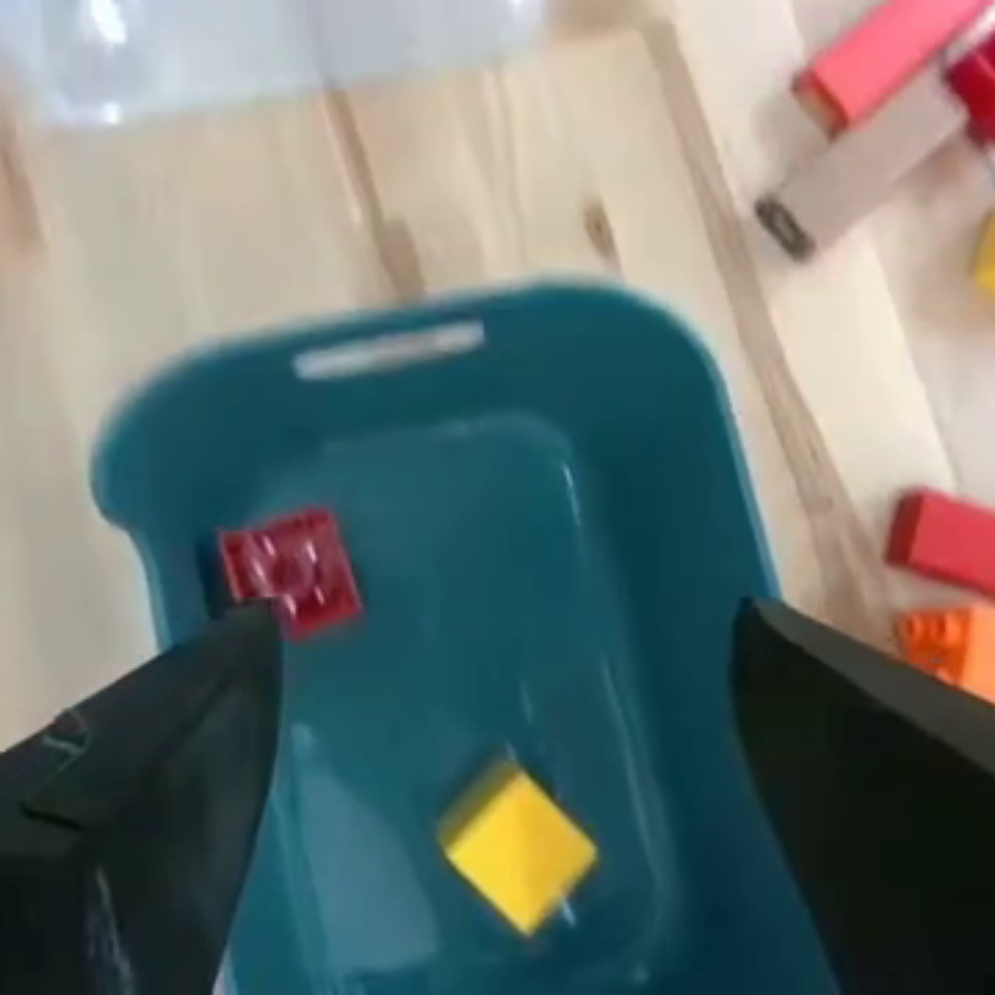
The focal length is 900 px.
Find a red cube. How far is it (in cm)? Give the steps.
Pixel: (291, 570)
Endpoints: (230, 595), (349, 558)
Size in pixels = √((349 - 230)² + (595 - 558)²) = 125 px
Physical size ≈ 3.5 cm
Depth = focal length × physical size / size in pixels = 900 × 3.5 / 125 = 25.2 cm
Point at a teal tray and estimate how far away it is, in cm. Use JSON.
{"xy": [156, 457], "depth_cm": 21.2}
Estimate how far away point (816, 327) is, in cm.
29.9
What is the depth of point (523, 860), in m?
0.235
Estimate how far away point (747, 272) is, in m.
0.299
